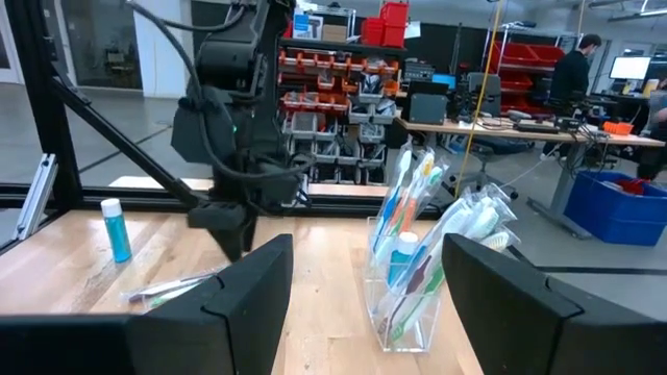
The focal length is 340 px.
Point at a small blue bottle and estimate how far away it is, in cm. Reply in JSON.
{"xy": [112, 209], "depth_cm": 46.3}
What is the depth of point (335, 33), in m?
2.096
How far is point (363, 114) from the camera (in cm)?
215.8
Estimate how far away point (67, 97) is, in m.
0.549
